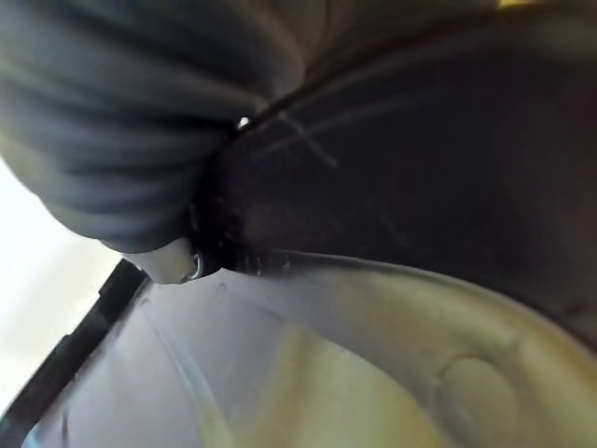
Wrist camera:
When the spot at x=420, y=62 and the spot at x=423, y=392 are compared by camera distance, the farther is the spot at x=423, y=392.
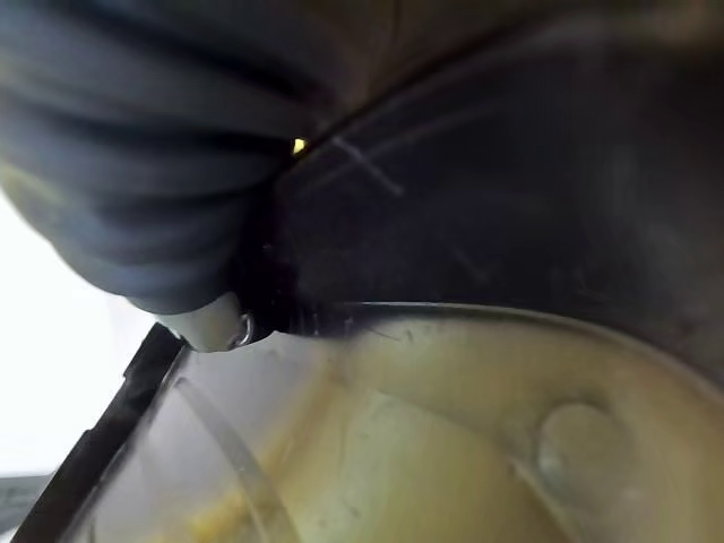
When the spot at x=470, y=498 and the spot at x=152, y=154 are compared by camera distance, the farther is the spot at x=470, y=498.
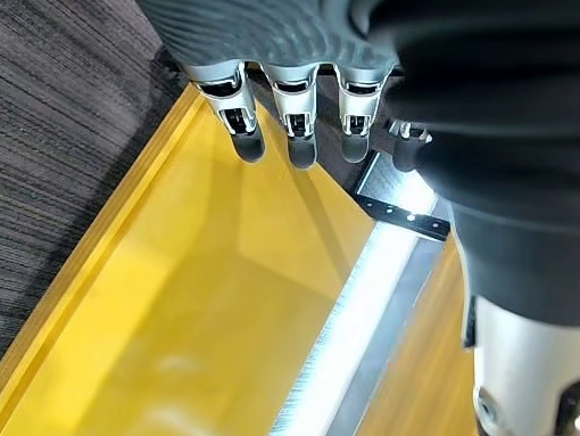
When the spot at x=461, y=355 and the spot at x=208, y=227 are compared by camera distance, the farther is the spot at x=208, y=227.
